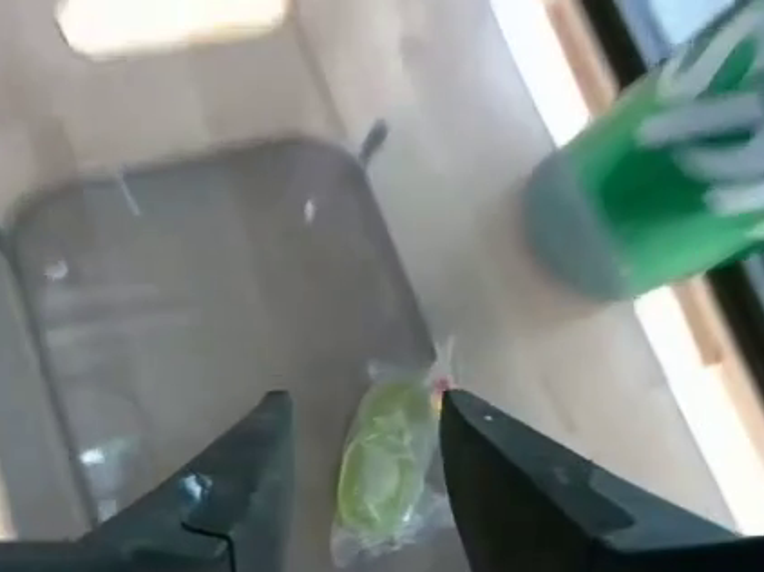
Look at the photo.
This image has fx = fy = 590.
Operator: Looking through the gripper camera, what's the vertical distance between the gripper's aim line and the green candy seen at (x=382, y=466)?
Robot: down: 1.8 inches
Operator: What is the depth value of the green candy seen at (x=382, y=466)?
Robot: about 6.8 inches
